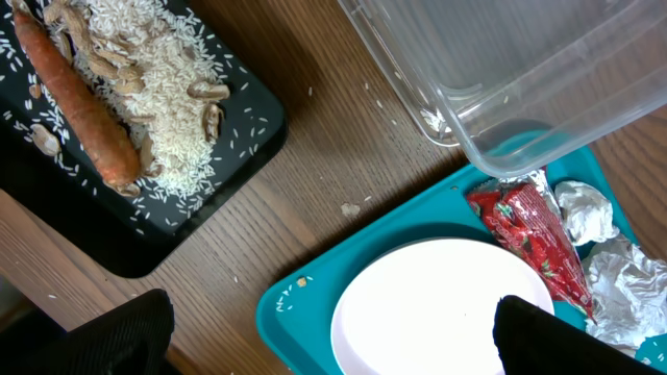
Question: Tell me where the carrot is, measured from the fingertips: x, y, z in cm, camera axes x right, y down, z forward.
Answer: -15.9, -7.1, 13.4

Question: What would the camera-frame (x right, y down, z forward) coordinates of the red shiny wrapper be, in cm, if you shifted the origin to the gripper's fingertips?
Answer: 12.4, -2.3, 14.5

